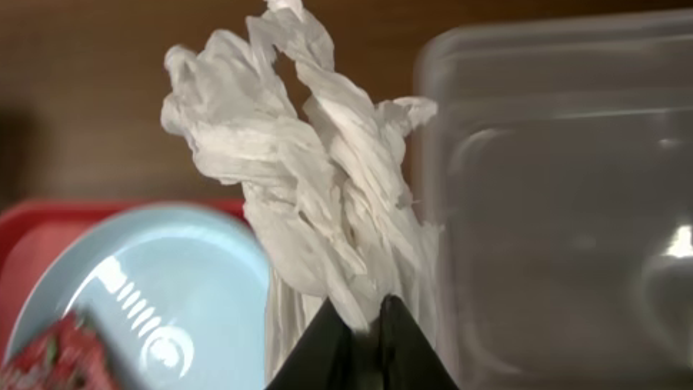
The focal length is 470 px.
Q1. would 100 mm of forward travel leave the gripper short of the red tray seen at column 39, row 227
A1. yep

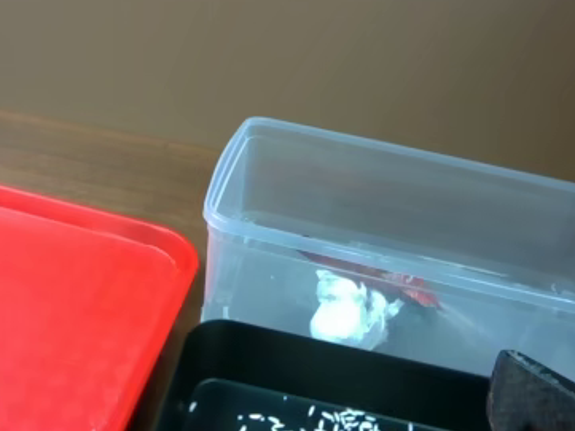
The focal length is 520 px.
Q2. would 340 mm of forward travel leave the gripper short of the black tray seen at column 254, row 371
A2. nope

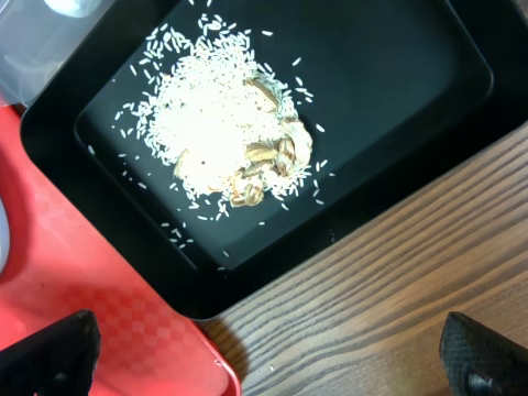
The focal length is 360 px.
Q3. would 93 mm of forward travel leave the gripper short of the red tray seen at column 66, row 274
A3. yep

